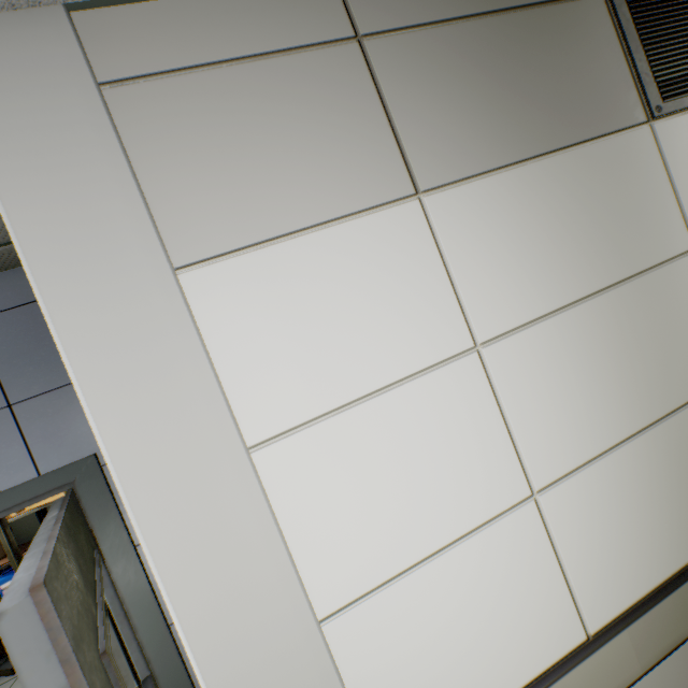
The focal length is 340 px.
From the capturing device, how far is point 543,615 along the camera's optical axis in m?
1.06

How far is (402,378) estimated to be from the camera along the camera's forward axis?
1.00 m

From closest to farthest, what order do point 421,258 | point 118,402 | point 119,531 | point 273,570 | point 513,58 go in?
point 118,402, point 273,570, point 421,258, point 513,58, point 119,531

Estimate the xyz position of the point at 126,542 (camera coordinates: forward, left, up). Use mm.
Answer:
(1890, 1196, -1090)

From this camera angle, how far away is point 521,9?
3.85 feet

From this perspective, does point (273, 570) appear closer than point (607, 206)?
Yes

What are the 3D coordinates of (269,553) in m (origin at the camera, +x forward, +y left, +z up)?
(0.86, 0.19, -0.53)

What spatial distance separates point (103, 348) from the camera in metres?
0.81

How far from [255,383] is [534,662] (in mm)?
1197

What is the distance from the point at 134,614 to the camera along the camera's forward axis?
188 centimetres

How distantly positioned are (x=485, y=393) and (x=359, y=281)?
1.71 feet

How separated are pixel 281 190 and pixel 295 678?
1269 millimetres

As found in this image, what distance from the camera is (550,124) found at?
1175mm

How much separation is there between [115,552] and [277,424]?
5.59ft

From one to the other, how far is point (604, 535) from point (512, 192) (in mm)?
1164

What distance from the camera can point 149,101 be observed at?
89 cm

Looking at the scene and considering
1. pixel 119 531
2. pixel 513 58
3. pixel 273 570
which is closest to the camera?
pixel 273 570

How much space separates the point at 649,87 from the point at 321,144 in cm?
128

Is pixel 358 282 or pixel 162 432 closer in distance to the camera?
pixel 162 432

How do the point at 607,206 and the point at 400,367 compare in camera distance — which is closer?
the point at 400,367

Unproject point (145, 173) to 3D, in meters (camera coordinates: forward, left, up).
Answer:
(0.88, 0.51, 0.44)

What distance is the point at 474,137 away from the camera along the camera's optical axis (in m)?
1.10

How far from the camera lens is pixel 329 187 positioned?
0.99m
